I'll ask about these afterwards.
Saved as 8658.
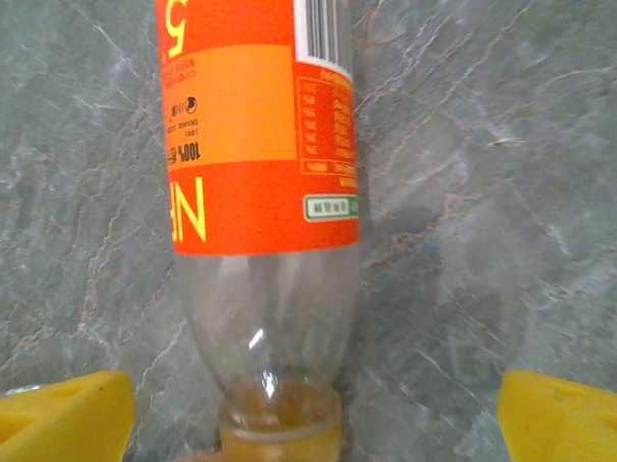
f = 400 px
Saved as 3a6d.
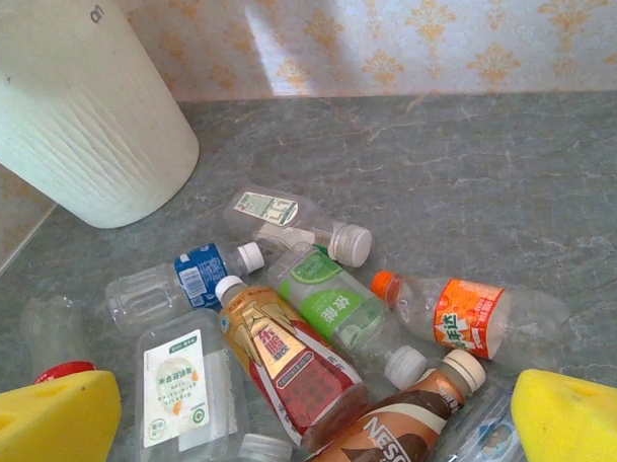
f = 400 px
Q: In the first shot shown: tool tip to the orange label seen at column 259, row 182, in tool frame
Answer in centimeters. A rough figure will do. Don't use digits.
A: left one centimetre, up four centimetres, forward three centimetres
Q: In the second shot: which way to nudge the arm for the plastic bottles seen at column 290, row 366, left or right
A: left
